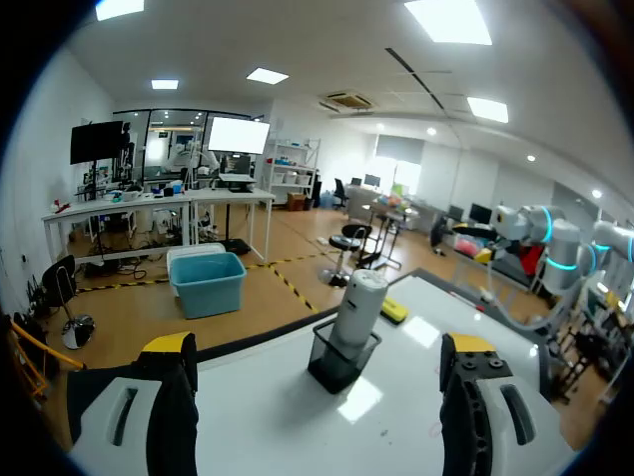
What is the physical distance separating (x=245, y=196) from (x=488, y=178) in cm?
459.0

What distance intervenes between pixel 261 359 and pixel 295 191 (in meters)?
4.86

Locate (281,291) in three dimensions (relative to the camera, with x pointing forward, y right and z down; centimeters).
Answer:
(181.6, -32.0, 47.2)

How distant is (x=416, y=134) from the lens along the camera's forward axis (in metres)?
4.18

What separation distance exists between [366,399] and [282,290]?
1.64 meters

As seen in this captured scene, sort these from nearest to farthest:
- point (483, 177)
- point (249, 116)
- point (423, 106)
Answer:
point (423, 106) → point (483, 177) → point (249, 116)

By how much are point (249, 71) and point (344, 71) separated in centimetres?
161.5

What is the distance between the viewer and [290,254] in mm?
2542

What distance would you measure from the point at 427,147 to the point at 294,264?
4154mm

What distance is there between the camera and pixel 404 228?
202.07 inches

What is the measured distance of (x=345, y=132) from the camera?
5234 mm

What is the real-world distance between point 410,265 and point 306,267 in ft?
5.49

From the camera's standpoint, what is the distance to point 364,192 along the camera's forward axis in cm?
467.0

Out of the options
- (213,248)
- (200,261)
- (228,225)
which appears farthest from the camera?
(228,225)

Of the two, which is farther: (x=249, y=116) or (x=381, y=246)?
(x=249, y=116)

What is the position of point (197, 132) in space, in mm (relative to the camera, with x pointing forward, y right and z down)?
(2275, -1624, -1441)

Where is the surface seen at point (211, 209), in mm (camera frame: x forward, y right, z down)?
(2929, -1615, -444)

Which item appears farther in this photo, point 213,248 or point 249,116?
point 249,116

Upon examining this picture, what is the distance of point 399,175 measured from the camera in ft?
15.59

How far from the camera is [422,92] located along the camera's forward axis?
7.714ft

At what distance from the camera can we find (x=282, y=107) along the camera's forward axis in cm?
421.0

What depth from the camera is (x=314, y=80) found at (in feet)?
9.43

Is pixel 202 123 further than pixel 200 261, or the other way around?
pixel 202 123
